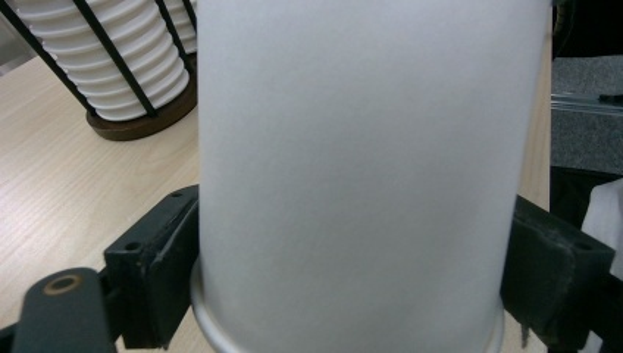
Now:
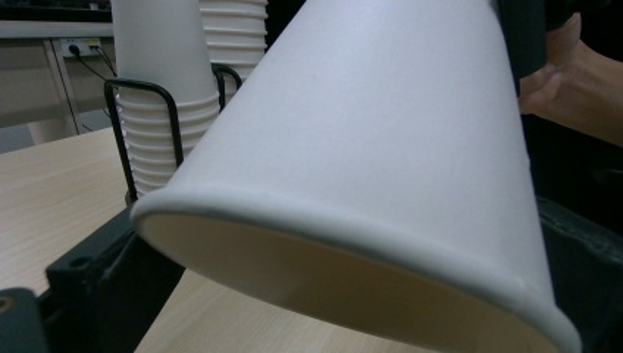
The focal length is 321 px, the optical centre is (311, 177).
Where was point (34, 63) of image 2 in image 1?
out of view
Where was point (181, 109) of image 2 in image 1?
[96, 6]
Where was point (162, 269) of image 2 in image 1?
on the gripper
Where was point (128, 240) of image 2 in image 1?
on the gripper
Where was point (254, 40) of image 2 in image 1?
out of view
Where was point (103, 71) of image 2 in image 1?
out of view
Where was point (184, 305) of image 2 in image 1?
hidden
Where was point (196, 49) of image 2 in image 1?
out of view
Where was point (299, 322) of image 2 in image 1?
hidden
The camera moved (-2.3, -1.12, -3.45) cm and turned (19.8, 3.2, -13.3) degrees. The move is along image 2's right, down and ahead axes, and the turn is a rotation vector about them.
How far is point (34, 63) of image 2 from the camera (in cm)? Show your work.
Same point in image 1: out of view, so can't triangulate
Depth ~ 134.5 cm
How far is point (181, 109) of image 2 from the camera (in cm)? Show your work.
Same point in image 1: (96, 6)
Lens distortion: small
With the camera's turn undone = (96, 6) rotated by (-19.8, -3.2, 13.3) degrees = (129, 86)
Parallax in x = 129 - 181 = -52 px
Pixels from centre = 129 - 311 = -182 px
Depth = (focal length * move right - pixels from centre * move ahead) / parallax = (321 * (-2.3) - (-182) * (-3.45)) / (-52) = (-738.3 - 627.9) / (-52) = -1366.2 / (-52) = 26.3 cm
